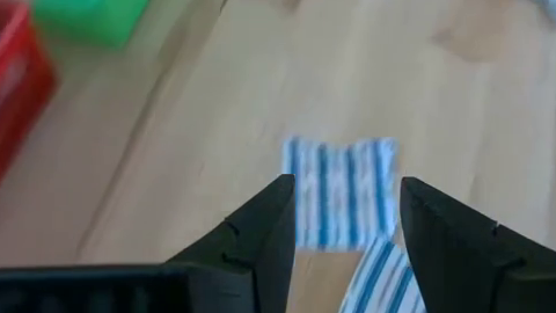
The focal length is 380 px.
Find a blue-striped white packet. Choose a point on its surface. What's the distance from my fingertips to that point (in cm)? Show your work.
Where the fingertips would meet: pixel (352, 192), depth ≈ 11.0 cm
Blue-striped white packet: pixel (345, 199), depth ≈ 20.2 cm
Forward = object depth - fingertip depth = 20.2 - 11.0 = 9.2 cm
Right of the fingertips ≈ 0.5 cm
Down from the fingertips ≈ 2.0 cm
Total distance = √(forward² + right² + down²) = √(9.2² + 0.5² + 2.0²) = 9.4 cm
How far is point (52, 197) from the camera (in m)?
0.19
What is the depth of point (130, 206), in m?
0.19
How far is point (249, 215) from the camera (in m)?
0.08
